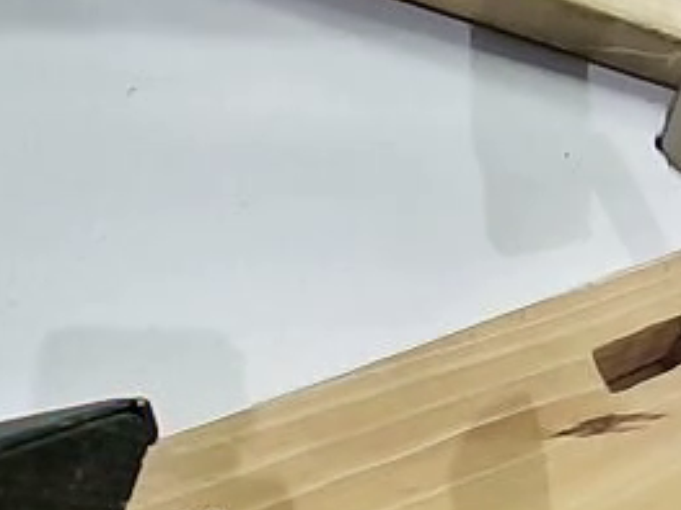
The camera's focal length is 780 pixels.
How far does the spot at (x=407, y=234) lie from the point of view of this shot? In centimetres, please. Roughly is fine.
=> Approx. 24 centimetres
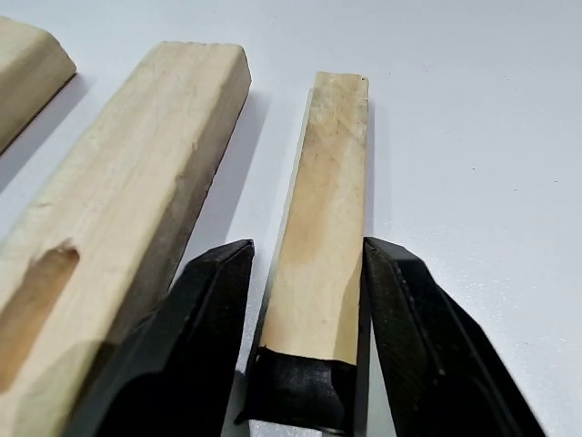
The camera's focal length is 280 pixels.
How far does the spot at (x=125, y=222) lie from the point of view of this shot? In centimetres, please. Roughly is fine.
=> Approx. 9 centimetres
